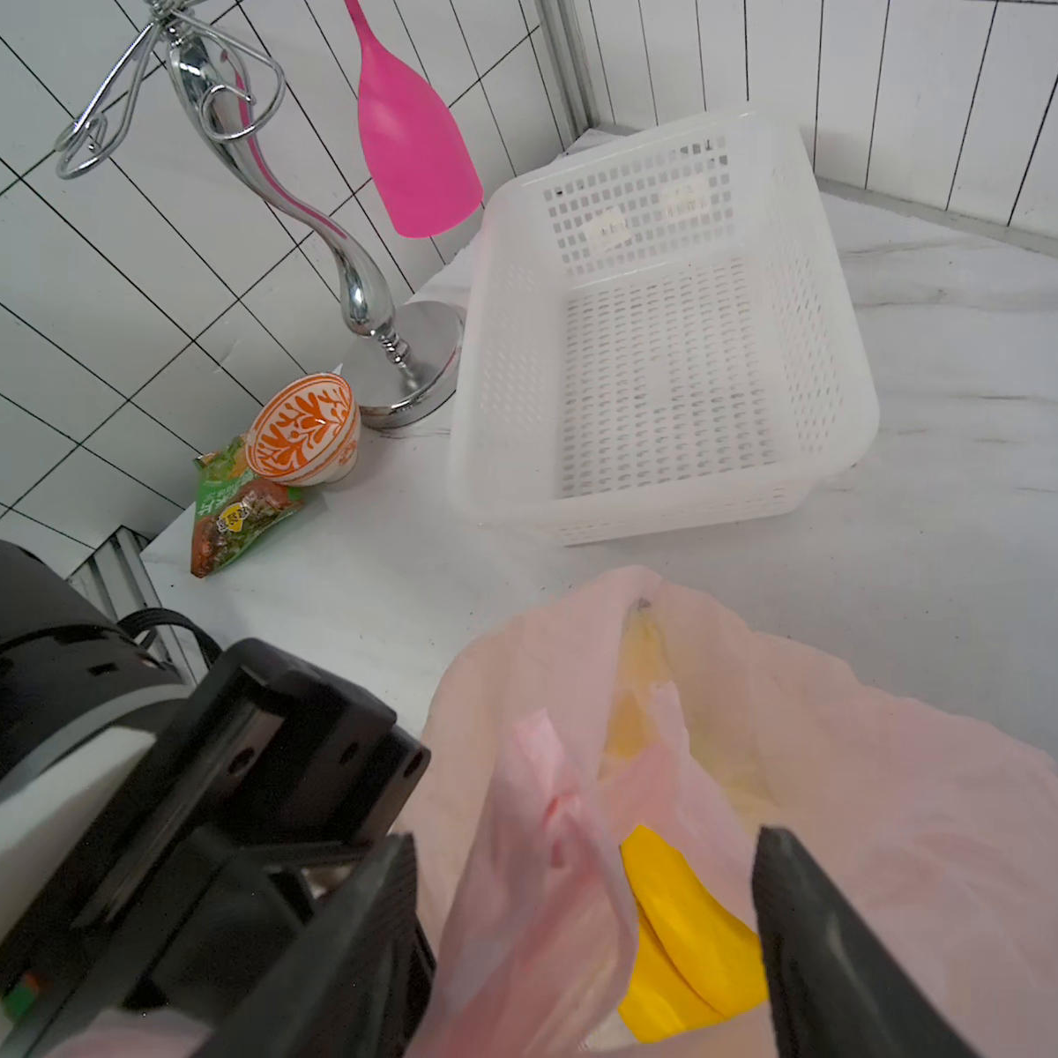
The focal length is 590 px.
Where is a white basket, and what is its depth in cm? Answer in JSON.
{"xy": [664, 367], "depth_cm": 52.9}
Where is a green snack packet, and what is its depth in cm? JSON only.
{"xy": [239, 512], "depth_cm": 54.2}
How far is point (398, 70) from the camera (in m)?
0.431
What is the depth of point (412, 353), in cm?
60.3
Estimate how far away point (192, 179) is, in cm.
53.1
